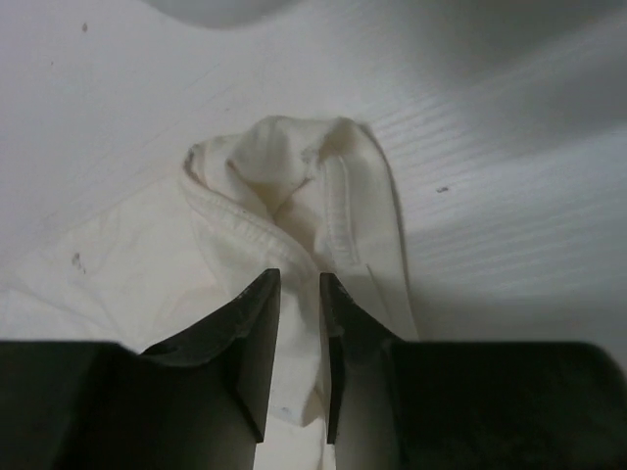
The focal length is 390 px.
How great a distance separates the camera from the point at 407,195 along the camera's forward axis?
15.2 cm

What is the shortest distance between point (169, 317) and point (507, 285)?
18.8 cm

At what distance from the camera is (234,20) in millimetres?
190

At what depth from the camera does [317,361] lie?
6.73 inches

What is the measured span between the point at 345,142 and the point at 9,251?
1.417 feet

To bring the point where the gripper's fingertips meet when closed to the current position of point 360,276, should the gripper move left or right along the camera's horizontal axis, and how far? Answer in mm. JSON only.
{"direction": "right", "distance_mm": 26}

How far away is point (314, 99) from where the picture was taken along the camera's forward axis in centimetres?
17.0

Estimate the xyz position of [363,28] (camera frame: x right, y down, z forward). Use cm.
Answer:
(2.0, -8.5, 15.2)

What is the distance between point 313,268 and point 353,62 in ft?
0.288

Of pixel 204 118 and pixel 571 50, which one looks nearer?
pixel 571 50

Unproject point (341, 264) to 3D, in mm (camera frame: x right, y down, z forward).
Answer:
(12, 10, 163)

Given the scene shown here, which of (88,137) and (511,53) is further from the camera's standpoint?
(88,137)

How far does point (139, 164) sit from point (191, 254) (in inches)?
3.12

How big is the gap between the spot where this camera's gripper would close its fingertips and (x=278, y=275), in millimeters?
8

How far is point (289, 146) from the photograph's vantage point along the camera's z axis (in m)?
0.157

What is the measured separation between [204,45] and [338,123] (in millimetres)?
104

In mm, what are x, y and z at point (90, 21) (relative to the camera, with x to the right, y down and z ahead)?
(-153, -151, 260)

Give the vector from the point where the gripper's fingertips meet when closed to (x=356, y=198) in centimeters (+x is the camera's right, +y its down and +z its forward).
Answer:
(2.3, -3.4, 0.6)

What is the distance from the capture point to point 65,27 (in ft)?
0.919

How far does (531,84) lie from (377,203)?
66mm

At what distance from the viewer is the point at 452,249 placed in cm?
14.6

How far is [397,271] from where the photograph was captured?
0.158m

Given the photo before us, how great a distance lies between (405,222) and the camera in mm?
154

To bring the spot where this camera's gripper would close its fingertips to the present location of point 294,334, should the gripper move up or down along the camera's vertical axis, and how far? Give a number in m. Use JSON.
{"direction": "down", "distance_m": 0.025}

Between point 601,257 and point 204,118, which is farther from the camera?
point 204,118

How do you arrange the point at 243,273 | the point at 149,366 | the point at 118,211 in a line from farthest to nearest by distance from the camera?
the point at 118,211 > the point at 243,273 > the point at 149,366

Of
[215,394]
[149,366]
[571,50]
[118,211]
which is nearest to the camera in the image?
[149,366]
